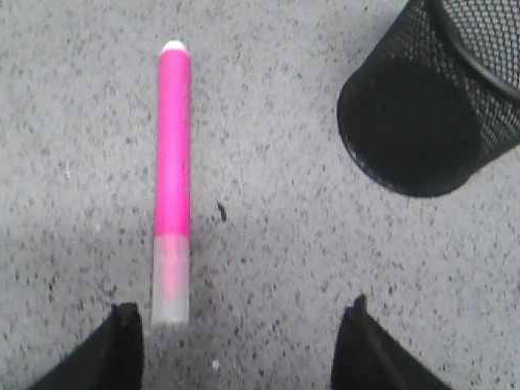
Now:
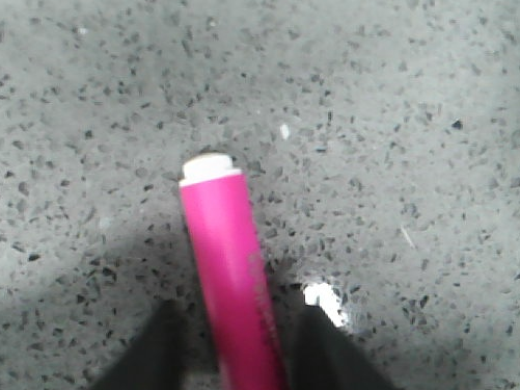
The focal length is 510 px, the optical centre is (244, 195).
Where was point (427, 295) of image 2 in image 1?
[269, 145]
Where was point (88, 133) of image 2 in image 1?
[121, 30]
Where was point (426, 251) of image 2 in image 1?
[273, 125]
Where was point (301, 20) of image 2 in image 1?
[233, 14]
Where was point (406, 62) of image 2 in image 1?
[279, 44]
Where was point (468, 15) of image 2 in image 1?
[312, 34]
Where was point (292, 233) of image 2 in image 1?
[208, 99]
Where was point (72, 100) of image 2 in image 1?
[117, 15]
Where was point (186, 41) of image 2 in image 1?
[178, 7]
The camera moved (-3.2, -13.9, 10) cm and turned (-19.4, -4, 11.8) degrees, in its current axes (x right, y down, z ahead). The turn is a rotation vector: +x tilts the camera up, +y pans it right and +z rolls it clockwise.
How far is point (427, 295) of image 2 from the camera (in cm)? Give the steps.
Same point in image 1: (269, 145)
Lens distortion: small
Corrected for the turn = (269, 145) rotated by (19.4, 4, -11.8) degrees = (278, -51)
Shift in y = -51 − 295 = -346 px
Pixels from centre = -51 − 195 = -246 px
Depth = (focal length × move down − pixels from centre × move ahead) ÷ shift = (510 × (-13.9) − (-246) × 10) ÷ (-346) = (-7089 − (-2460)) ÷ (-346) = -4629 ÷ (-346) = 13.4 cm
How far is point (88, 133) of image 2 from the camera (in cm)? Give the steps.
Same point in image 1: (121, 30)
Lens distortion: small
Corrected for the turn = (121, 30) rotated by (19.4, 4, -11.8) degrees = (84, -154)
Shift in y = -154 − 133 = -287 px
Pixels from centre = -154 − 195 = -349 px
Depth = (focal length × move down − pixels from centre × move ahead) ÷ shift = (510 × (-13.9) − (-349) × 10) ÷ (-287) = (-7089 − (-3490)) ÷ (-287) = -3599 ÷ (-287) = 12.5 cm
